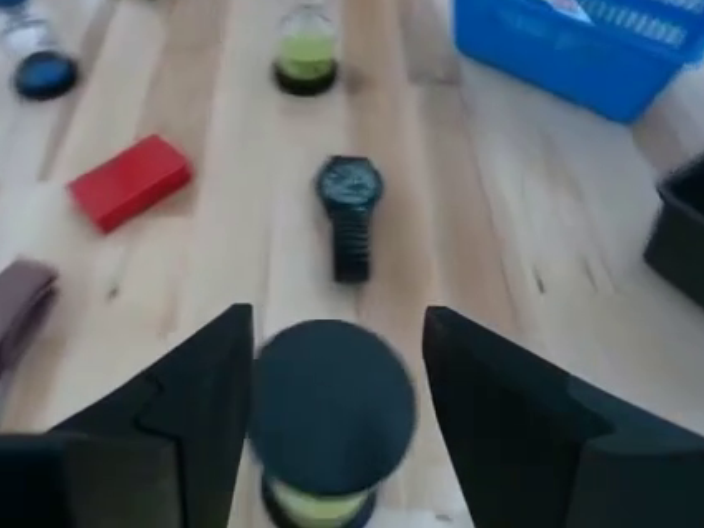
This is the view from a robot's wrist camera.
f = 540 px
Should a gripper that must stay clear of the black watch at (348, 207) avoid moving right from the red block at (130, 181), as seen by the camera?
yes
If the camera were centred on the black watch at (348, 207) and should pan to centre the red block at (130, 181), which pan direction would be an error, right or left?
right
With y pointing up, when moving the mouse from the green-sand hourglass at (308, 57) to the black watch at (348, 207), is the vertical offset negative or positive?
negative
